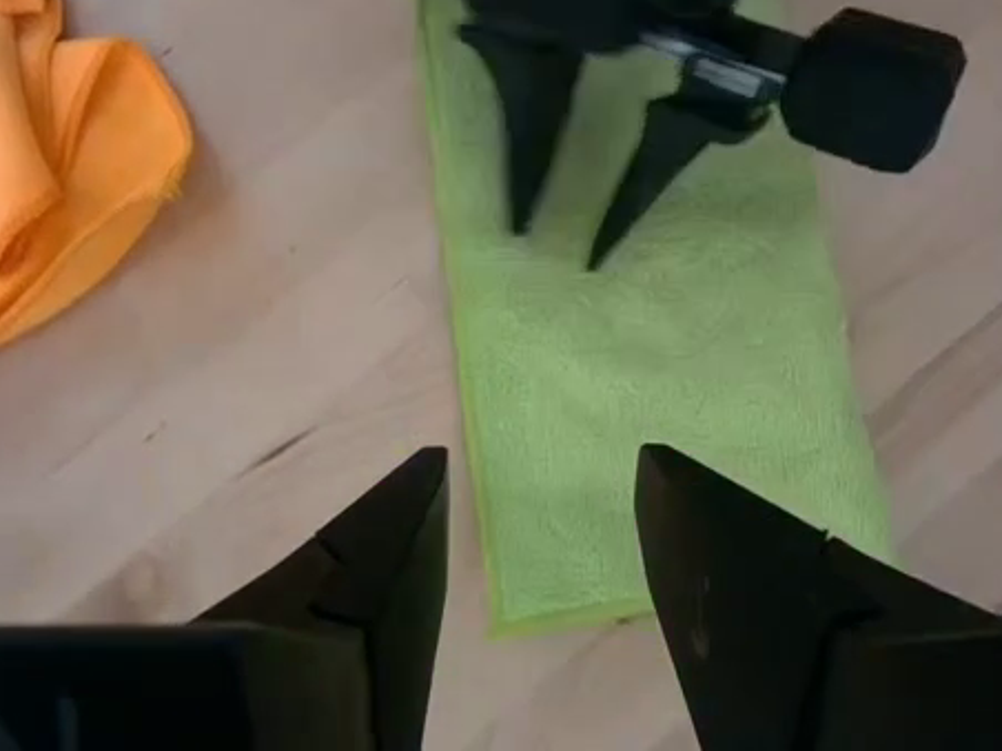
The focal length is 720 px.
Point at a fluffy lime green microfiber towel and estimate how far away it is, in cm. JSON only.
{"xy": [675, 348], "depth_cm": 29.4}
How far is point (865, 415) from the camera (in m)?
0.29
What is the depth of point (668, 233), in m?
0.30
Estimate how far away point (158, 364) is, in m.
0.29
